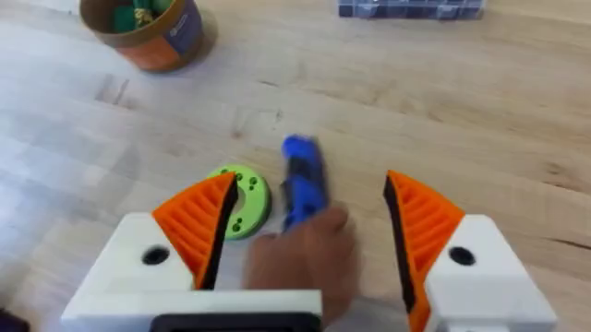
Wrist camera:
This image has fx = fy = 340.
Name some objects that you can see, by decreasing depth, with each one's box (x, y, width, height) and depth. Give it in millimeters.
1. brown round container: [80, 0, 123, 72], 373 mm
2. green plastic ring: [209, 164, 62, 76], 316 mm

